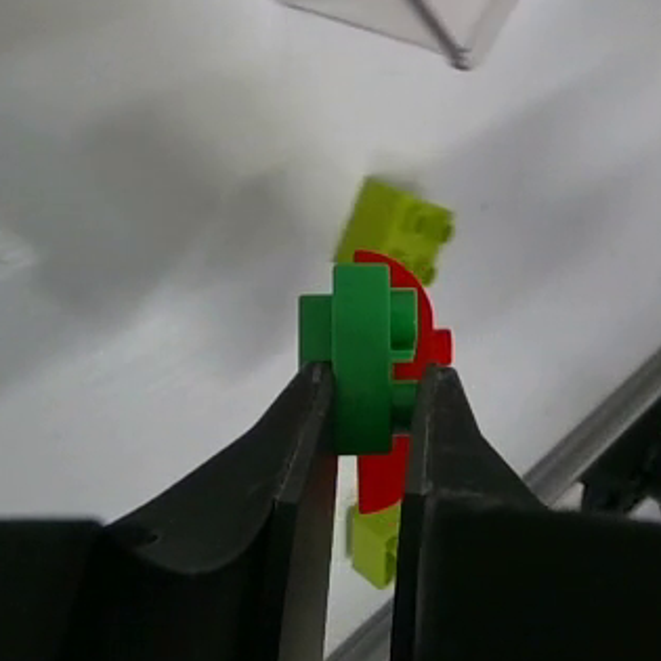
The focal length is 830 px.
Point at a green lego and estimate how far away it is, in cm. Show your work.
Pixel: (399, 225)
Edge pixels: (351, 217), (437, 252)
Apparent size = sqrt((437 - 351)**2 + (252 - 217)**2) = 93 px
Actual size ~ 3.3 cm
Depth = focal length * actual size / apparent size = 830 * 3.3 / 93 = 29.5 cm
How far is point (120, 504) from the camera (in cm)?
25.3
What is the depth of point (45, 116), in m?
0.189
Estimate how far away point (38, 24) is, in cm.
18.0
